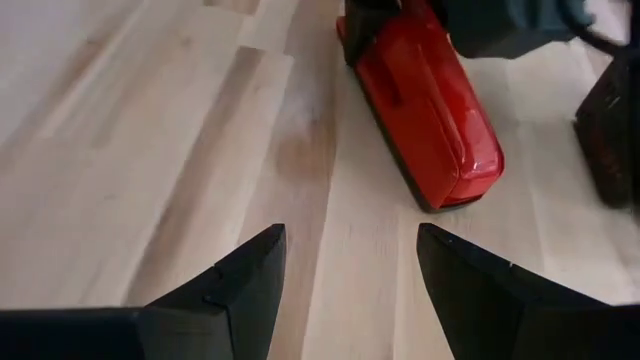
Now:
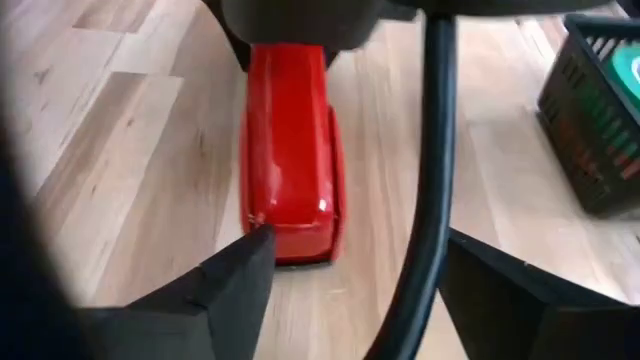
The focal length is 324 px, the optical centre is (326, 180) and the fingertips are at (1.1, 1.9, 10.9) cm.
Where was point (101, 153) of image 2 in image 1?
[238, 110]
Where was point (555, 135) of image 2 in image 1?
[585, 141]
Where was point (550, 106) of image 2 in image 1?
[585, 118]
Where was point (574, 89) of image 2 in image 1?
[607, 107]
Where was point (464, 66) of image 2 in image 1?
[513, 73]
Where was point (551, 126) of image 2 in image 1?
[582, 134]
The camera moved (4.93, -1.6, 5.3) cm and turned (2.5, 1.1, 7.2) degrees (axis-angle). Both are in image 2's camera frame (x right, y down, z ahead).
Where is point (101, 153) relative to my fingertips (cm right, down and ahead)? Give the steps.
Same point in image 1: (238, 110)
Lens distortion: small
With the camera's turn undone = (238, 110) rotated by (-2.5, -1.1, -7.2) degrees = (225, 136)
Shift in x = 225 − 101 = 124 px
Pixels from centre = 225 − 326 = -101 px
Depth = (focal length × move right − pixels from centre × move ahead) / shift = (324 × 4.93 − (-101) × 5.3) / 124 = (1597.32 − (-535.3)) / 124 = 2132.62 / 124 = 17.2 cm
Right of the camera ≈ -12.1 cm
Down from the camera ≈ -1.4 cm
From the fingertips = (right, down, depth) − fingertips = (-12.1, -1.4, 17.2) − (1.1, 1.9, 10.9) = (-13.2, -3.3, 6.3) cm
Between the fingers? no
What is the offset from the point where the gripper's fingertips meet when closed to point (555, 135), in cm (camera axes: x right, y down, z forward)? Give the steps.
Same point in image 1: (585, 141)
Lens distortion: small, but the point shifts too little to triangulate reliably
Depth by eye ≈ 19.3 cm
Right of the camera ≈ 13.9 cm
Down from the camera ≈ -2.7 cm
From the fingertips = (right, down, depth) − fingertips = (13.9, -2.7, 19.3) − (1.1, 1.9, 10.9) = (12.8, -4.6, 8.4) cm
Between the fingers? no
